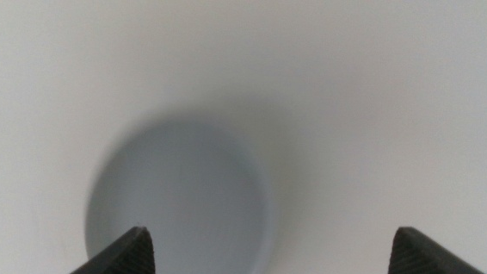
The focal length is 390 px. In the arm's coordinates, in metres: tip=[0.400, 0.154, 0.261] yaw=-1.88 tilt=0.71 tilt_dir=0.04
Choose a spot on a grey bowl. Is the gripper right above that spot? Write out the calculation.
Grey bowl: at (182, 184)
Going straight down, the gripper lands at: (337, 273)
Error right in the image ≈ -0.149 m
Error up in the image ≈ 0.086 m
Image right, in the arm's axes = (cos(yaw), sin(yaw)) = (cos(-1.88), sin(-1.88)) = (-0.304, -0.953)
Image up, in the arm's axes = (-sin(yaw), cos(yaw)) = (0.953, -0.304)
Move = error right × image right + error up × image up = -0.149 × (-0.304, -0.953) + 0.086 × (0.953, -0.304) = (0.127, 0.116) m
New position = tip + move = (0.400, 0.154) + (0.127, 0.116) = (0.527, 0.270) m
Length of the move = √(0.127² + 0.116²) = 0.172 m
Lined up (within 0.02 m)? 0.172 ≥ 0.02, so no
